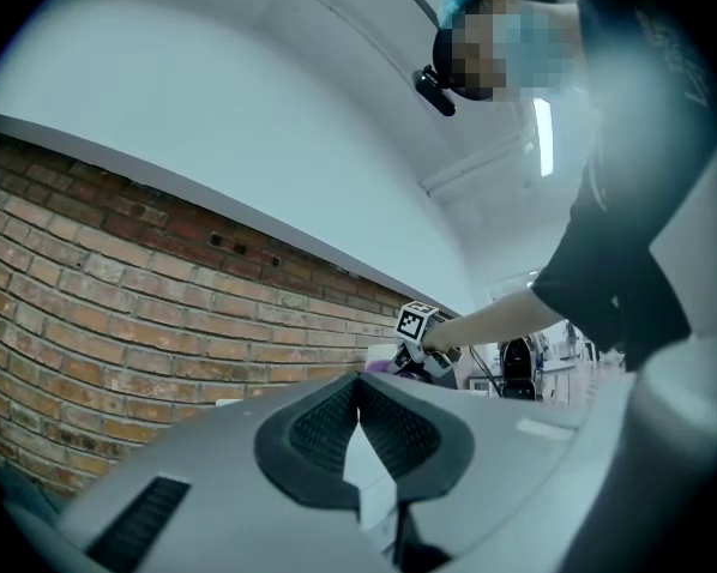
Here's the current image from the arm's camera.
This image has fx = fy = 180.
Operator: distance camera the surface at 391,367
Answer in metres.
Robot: About 0.415 m
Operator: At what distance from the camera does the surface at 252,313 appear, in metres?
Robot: About 0.476 m
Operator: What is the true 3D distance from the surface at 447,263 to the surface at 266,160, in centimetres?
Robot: About 177.1 cm
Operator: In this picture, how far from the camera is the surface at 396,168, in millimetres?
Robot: About 1353 mm
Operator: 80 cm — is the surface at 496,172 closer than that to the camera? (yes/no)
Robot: No
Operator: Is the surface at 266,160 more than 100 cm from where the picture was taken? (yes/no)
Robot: No
